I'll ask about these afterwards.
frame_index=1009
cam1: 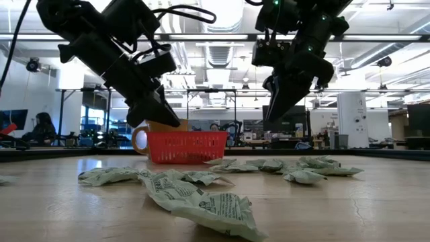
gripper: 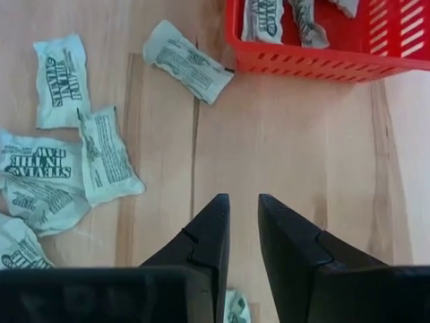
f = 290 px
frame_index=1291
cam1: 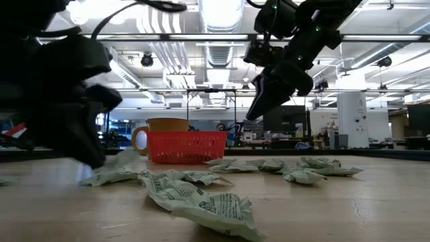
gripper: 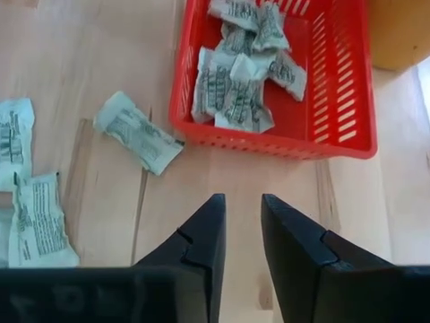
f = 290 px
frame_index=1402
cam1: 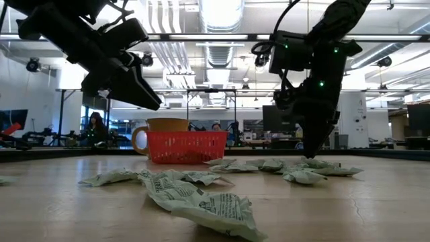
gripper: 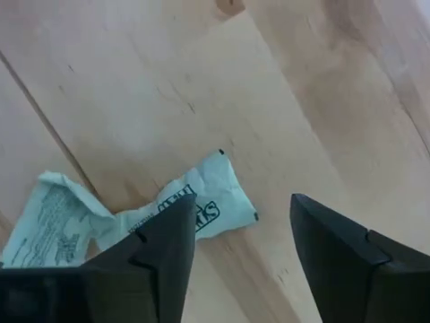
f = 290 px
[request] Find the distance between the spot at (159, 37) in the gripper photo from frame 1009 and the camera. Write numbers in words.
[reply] Eighteen centimetres
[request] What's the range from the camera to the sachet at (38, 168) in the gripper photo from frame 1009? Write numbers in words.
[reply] Seventeen centimetres
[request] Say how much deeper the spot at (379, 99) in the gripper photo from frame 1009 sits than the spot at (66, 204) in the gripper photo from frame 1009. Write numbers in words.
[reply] Three centimetres
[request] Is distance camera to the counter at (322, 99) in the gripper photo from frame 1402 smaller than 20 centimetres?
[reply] Yep
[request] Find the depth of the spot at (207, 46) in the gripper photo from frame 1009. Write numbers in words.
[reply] Nineteen centimetres
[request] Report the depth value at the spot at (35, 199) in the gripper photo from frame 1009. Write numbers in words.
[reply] Seventeen centimetres
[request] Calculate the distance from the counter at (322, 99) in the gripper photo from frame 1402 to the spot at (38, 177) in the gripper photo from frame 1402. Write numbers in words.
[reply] Eleven centimetres
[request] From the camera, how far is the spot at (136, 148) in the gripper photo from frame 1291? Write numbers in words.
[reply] Eighteen centimetres
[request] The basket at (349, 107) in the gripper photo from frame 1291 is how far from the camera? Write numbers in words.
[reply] Eighteen centimetres
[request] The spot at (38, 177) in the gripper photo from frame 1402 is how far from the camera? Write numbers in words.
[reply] Eleven centimetres
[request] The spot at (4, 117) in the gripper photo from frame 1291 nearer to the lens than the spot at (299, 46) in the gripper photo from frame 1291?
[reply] Yep
